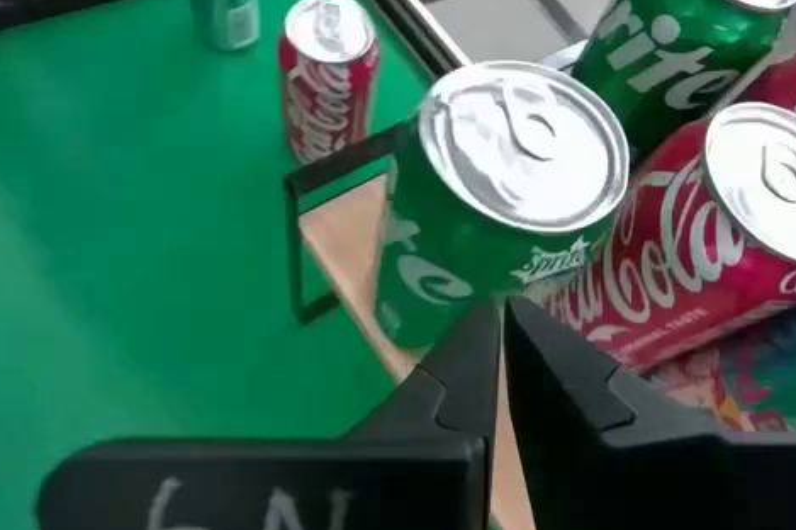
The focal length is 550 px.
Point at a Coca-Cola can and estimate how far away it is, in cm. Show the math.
Location: (328, 48)
Edge pixels: (282, 77), (375, 77)
Size in pixels = 375 − 282 = 93 px
True size ≈ 5.7 cm
Depth = focal length × true size ÷ size in pixels = 550 × 5.7 ÷ 93 = 33.7 cm
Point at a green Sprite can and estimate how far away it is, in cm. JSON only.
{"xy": [693, 21], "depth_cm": 20.3}
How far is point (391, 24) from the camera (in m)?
0.511
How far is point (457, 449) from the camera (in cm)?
3.6
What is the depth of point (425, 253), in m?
0.156
